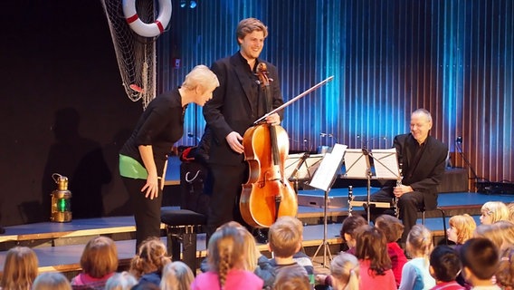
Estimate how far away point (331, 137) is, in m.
12.398
